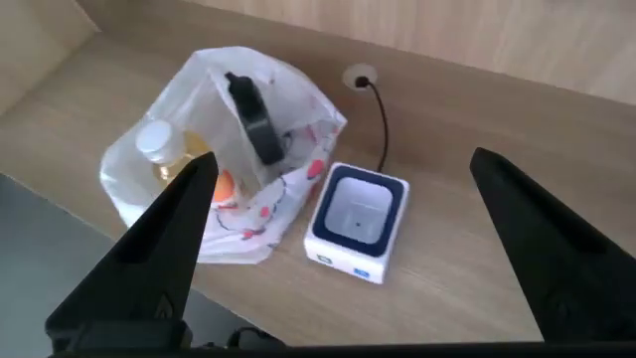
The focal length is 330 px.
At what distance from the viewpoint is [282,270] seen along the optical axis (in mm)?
403

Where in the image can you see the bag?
(260, 211)

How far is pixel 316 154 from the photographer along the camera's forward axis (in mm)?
407

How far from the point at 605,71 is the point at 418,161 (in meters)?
0.268

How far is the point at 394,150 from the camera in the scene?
0.460 metres

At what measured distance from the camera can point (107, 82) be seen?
0.602 metres

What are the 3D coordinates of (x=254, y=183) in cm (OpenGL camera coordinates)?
(-8.7, -0.8, -46.1)

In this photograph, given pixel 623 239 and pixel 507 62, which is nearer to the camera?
pixel 623 239

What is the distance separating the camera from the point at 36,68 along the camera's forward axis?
0.616 metres

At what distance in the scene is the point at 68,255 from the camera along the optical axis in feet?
4.134

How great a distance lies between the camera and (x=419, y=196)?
423mm

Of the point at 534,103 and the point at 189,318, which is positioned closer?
the point at 534,103

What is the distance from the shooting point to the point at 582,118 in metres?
0.443

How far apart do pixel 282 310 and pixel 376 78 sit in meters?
0.378

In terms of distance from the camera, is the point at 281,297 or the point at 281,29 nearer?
the point at 281,297

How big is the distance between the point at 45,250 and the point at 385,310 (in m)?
1.487

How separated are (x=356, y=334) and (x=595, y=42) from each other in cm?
46.0

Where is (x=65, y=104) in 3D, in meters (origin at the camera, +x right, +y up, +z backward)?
(-0.462, 0.135, -0.590)

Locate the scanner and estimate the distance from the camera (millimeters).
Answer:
[356, 219], 358 millimeters
